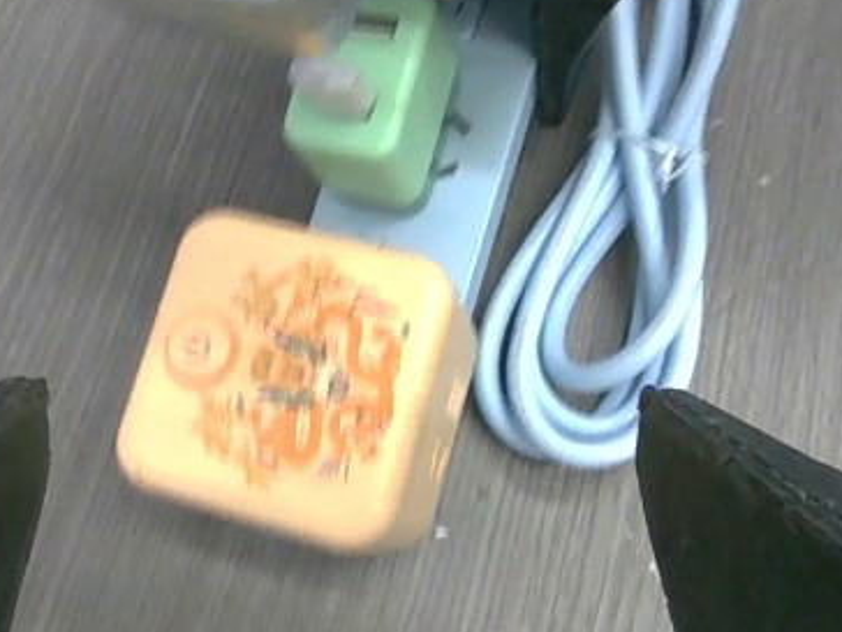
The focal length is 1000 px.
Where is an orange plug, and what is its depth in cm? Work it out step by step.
Pixel: (297, 378)
Edges: (261, 528), (340, 237)
Apparent span = √((340 − 261)² + (528 − 237)²) = 302 px
Real span ≈ 5.3 cm
Distance from the camera = focal length × real span / apparent span = 1000 × 5.3 / 302 = 17.5 cm
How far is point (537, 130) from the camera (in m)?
0.307
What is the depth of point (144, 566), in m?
0.264
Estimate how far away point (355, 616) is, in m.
0.258
